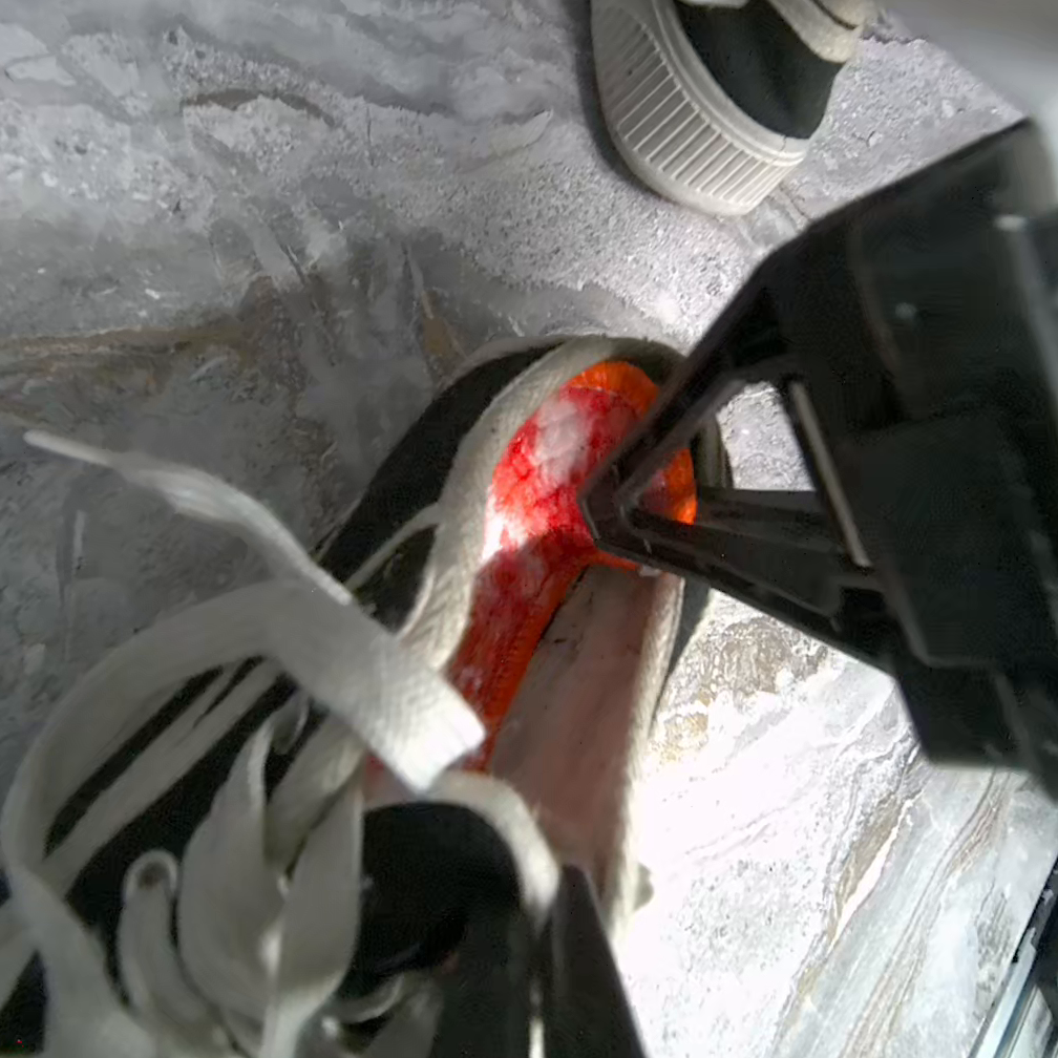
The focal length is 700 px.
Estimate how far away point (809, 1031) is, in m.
0.247
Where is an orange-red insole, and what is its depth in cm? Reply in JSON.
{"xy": [542, 552], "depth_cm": 16.0}
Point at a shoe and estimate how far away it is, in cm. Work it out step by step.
Location: (717, 80)
Edge pixels: (595, 68), (830, 88)
Size in pixels = √((830 - 595)² + (88 - 68)²) = 236 px
True size ≈ 7.5 cm
Distance from the camera = focal length · true size / size in pixels = 700 · 7.5 / 236 = 22.2 cm
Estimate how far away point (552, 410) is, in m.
0.155
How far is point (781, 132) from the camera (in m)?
0.222
